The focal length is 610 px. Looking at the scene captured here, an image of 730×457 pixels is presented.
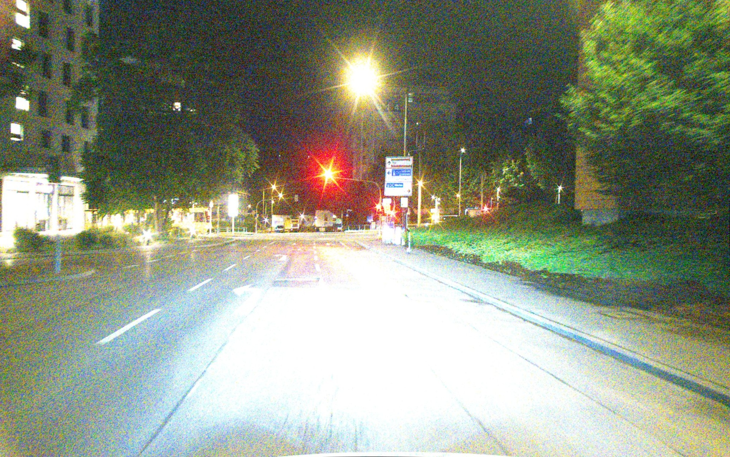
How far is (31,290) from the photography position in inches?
504

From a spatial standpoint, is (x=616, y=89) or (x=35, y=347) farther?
(x=616, y=89)

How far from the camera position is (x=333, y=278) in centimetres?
1691

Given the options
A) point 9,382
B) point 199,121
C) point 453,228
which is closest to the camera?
point 9,382

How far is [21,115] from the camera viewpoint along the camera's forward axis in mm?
43920

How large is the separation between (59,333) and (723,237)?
11546 mm

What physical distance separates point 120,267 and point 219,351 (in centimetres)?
1432

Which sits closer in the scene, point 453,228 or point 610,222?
point 610,222

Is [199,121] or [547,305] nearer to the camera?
[547,305]

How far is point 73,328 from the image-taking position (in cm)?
864

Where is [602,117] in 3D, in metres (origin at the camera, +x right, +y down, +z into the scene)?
(4.51, -1.99, 11.97)

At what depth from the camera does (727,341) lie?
8238mm

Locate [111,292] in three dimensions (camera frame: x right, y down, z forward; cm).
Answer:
(-541, 133, 1277)

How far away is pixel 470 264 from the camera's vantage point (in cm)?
2241

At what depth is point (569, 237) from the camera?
19.3 meters

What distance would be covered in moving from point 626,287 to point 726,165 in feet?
12.3

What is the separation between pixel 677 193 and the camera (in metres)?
12.0

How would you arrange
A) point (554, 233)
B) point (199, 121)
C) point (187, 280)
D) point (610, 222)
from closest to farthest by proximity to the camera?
1. point (187, 280)
2. point (610, 222)
3. point (554, 233)
4. point (199, 121)

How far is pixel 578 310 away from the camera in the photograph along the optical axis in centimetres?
1112

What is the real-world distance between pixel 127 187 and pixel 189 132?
5674 millimetres

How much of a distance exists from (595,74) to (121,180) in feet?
95.4

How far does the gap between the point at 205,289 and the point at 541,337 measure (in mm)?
7673

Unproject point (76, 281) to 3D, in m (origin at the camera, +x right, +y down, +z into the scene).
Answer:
(-7.06, 1.30, 14.71)
